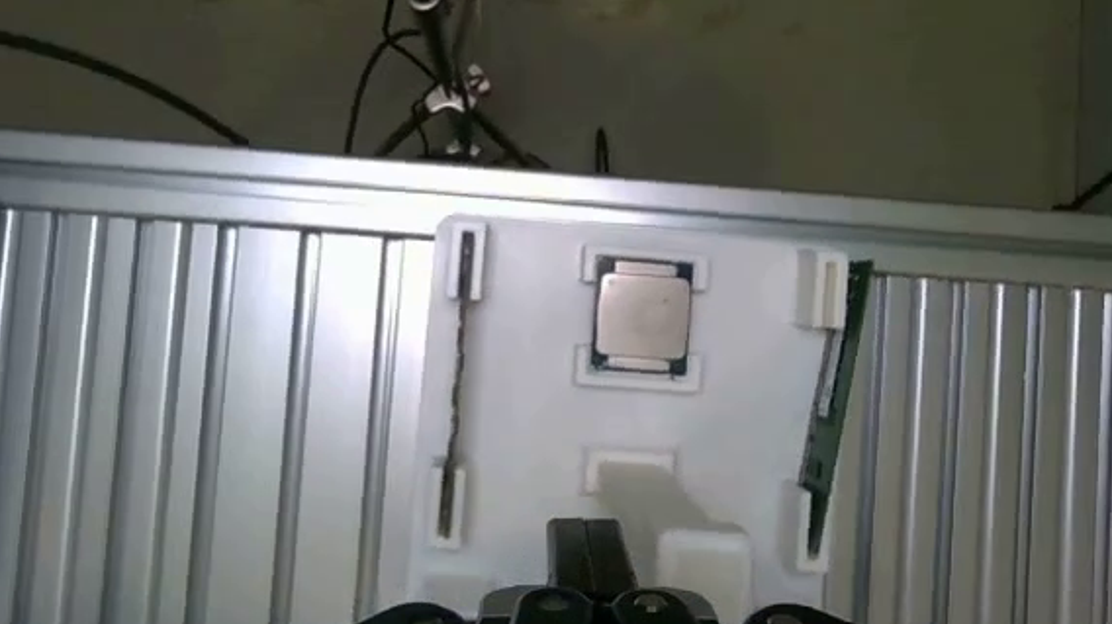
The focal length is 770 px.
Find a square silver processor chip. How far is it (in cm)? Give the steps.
Location: (641, 296)
Edge pixels: (638, 370), (646, 261)
Apparent size = √((646 − 638)² + (370 − 261)²) = 109 px
Physical size ≈ 5.0 cm
Depth = focal length × physical size / apparent size = 770 × 5.0 / 109 = 35.3 cm
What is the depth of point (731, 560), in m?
0.218
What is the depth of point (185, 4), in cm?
123.4
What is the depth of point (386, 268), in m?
0.374
